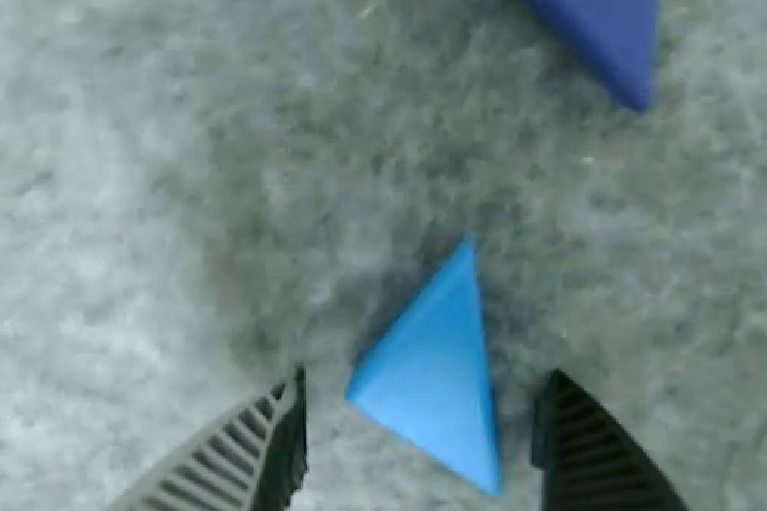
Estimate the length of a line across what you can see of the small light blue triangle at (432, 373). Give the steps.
Real size ~ 2.5 cm
Endpoints: (349, 384), (488, 366)
Size in pixels = sqrt((488 - 349)**2 + (384 - 366)**2) = 140 px
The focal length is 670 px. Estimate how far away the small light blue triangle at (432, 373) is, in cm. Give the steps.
Depth = focal length * real size / size in pixels = 670 * 2.5 / 140 = 12.0 cm
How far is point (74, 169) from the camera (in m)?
0.12
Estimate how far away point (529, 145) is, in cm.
11.1
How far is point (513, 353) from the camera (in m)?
0.12
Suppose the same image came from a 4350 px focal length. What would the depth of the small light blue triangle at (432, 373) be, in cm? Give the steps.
Depth = focal length * real size / size in pixels = 4350 * 2.5 / 140 = 77.7 cm
